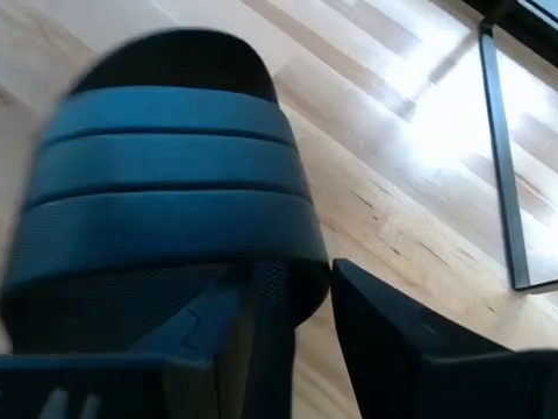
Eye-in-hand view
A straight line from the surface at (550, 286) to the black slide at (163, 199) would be 21.6 cm long.
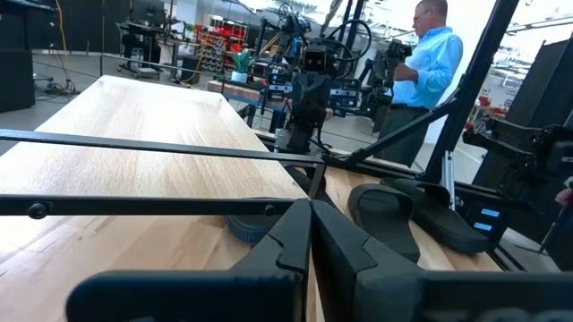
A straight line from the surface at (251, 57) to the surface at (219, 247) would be 200.0 cm long.
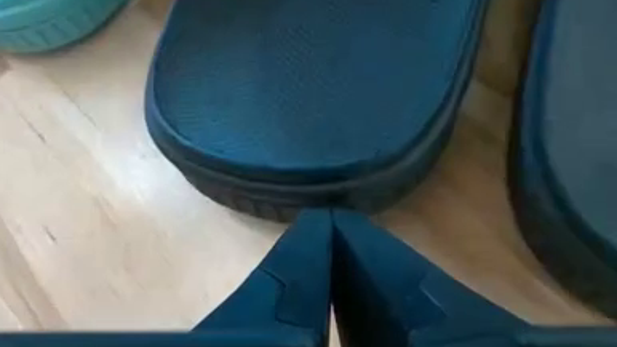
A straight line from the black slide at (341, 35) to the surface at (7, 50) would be 12.0 cm long.
